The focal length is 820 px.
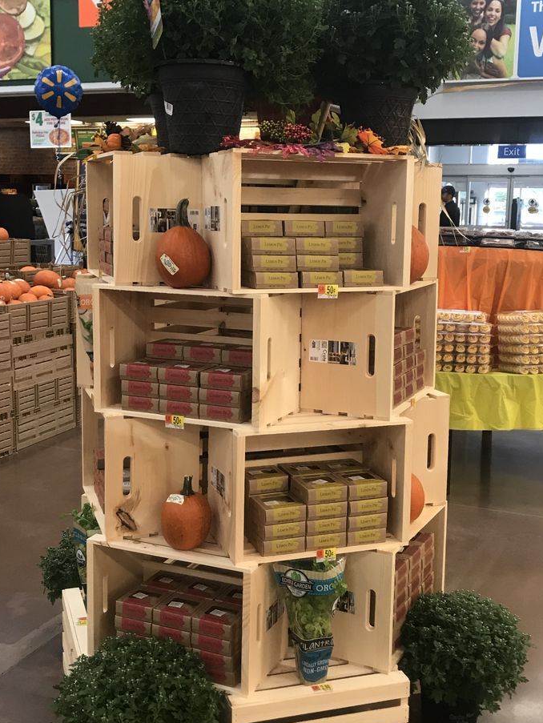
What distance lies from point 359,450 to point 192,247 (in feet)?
3.15

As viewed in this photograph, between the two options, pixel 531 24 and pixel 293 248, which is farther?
pixel 531 24

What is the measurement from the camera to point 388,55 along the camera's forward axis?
261cm

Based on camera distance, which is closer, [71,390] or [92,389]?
[92,389]

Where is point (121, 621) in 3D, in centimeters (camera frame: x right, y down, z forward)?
(-50, 86, 271)

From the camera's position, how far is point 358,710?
8.67 feet

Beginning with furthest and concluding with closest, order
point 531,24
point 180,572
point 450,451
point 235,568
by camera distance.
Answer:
point 531,24 > point 450,451 > point 180,572 > point 235,568

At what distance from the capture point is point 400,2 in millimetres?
2548

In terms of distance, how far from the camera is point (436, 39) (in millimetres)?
2608

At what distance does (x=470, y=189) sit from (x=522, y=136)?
2193mm

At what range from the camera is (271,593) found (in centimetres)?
264

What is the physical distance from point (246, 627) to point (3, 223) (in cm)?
1070

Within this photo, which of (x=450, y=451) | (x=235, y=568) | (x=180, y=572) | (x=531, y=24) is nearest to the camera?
(x=235, y=568)

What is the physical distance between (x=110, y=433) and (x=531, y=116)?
646 cm

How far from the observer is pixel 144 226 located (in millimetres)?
2618

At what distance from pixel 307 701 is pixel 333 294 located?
125cm

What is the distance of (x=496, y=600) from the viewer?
3863 millimetres

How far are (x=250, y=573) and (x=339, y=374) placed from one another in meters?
0.69

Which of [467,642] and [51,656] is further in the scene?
[51,656]

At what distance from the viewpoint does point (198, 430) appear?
2746 millimetres

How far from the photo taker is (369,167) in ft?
8.80

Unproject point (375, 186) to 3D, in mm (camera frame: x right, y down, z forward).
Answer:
(341, -575, 2685)

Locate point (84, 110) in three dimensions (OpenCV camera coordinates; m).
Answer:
(-2.01, -2.70, 8.77)
